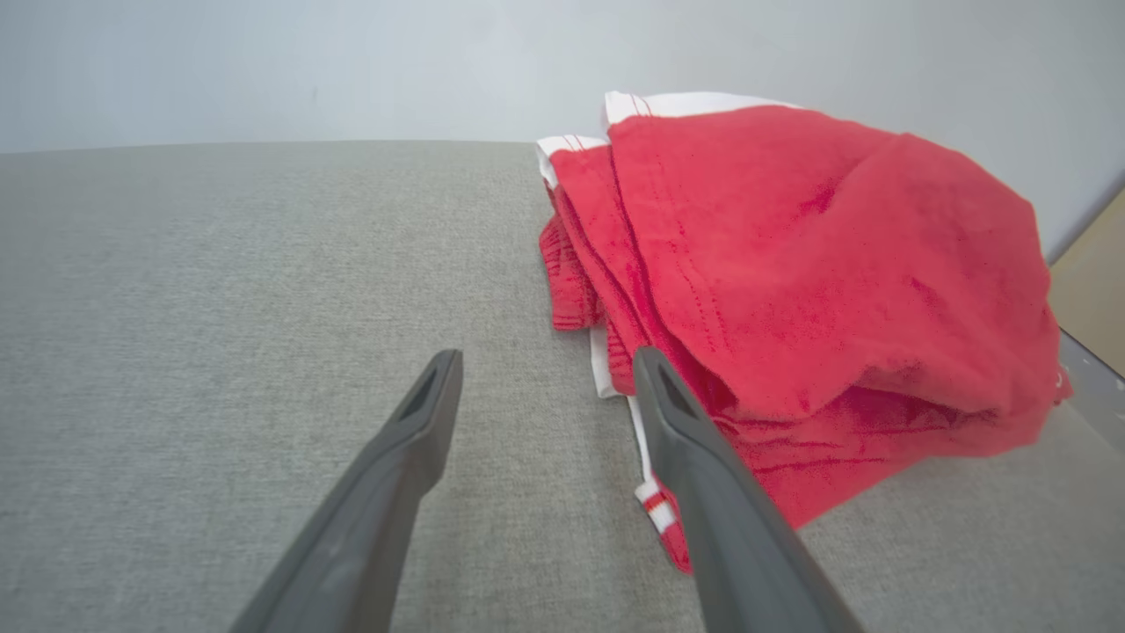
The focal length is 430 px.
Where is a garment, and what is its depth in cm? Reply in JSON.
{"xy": [790, 265], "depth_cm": 14.1}
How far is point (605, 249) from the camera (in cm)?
15.4
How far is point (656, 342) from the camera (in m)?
0.14
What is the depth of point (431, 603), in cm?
12.0
